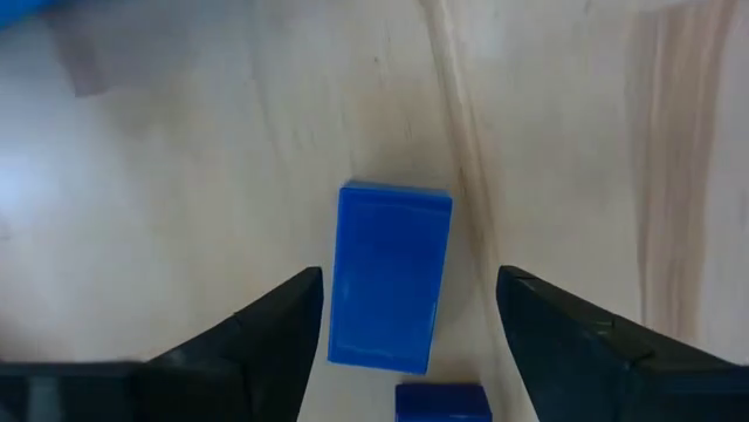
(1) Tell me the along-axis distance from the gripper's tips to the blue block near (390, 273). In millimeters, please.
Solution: 5
